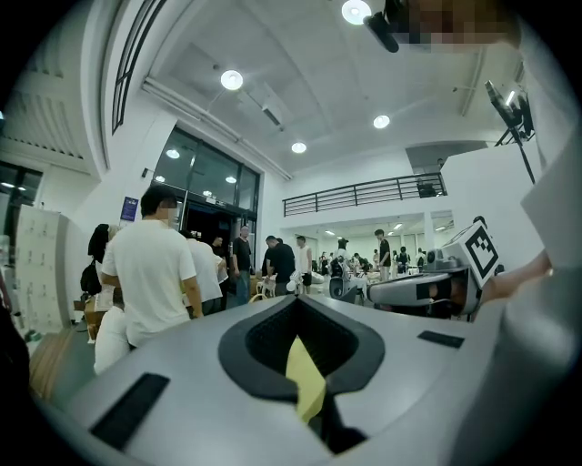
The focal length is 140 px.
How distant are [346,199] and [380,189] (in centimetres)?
126.3

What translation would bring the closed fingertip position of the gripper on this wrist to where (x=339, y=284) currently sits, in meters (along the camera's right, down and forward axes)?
(0.926, 1.026, 2.411)

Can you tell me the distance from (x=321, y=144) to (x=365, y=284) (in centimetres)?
467.2

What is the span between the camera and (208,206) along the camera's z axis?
3.423 meters

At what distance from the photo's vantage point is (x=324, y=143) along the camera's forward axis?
14.444ft

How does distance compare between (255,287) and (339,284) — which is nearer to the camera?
(339,284)

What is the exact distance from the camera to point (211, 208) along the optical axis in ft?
11.679

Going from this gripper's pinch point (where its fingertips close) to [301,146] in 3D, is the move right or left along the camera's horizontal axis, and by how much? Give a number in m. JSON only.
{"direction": "right", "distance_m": 0.308}

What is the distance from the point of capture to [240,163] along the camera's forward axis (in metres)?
4.513

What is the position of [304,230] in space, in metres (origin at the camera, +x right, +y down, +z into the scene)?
(0.511, 0.045, 5.796)

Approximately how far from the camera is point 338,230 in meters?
5.483

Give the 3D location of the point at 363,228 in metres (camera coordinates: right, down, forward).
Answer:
(2.746, -0.029, 4.963)

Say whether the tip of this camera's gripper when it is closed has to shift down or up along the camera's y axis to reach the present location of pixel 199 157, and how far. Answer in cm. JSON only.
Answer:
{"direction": "up", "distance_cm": 211.3}

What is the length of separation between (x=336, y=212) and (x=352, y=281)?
8.736ft

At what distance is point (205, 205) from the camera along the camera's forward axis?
333.5cm

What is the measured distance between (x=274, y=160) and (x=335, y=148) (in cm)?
241.7

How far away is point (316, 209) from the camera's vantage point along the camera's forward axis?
5169 mm

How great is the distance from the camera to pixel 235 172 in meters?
4.369

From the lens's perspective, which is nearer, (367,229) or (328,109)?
(328,109)

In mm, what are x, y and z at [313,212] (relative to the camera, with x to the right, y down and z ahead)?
(810, -659, 5206)

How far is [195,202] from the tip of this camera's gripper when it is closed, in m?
3.982

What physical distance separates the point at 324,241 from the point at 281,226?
6.661ft

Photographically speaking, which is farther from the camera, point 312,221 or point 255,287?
point 312,221

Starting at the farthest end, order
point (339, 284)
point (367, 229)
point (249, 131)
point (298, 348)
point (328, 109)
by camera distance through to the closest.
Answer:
point (367, 229), point (249, 131), point (328, 109), point (339, 284), point (298, 348)

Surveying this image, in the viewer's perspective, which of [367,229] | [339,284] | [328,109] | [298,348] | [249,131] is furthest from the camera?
[367,229]

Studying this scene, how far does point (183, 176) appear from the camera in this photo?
9.303 ft

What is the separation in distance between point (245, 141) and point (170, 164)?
7.558 ft
